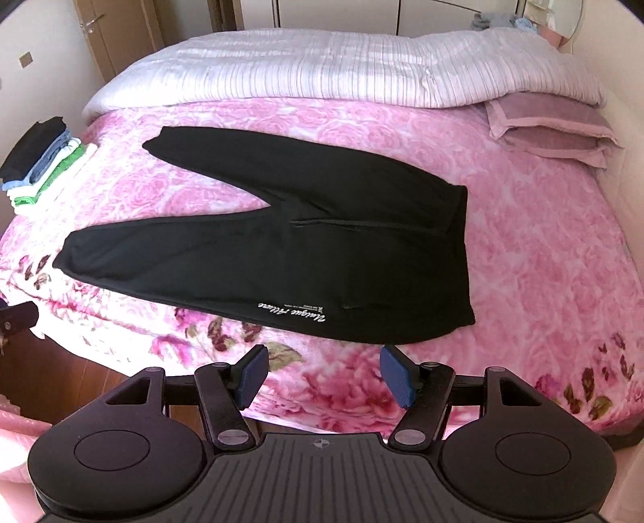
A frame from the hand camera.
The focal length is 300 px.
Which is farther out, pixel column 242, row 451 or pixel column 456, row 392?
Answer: That's pixel column 456, row 392.
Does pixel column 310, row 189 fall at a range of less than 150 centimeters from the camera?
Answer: Yes
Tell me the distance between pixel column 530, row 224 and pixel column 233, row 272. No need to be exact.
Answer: 66 centimeters or so.
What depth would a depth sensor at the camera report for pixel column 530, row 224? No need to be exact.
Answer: I'd estimate 57 centimeters.
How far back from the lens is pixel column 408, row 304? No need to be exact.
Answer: It's about 46 centimeters away.
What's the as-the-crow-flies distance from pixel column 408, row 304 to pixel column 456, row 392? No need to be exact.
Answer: approx 39 centimeters
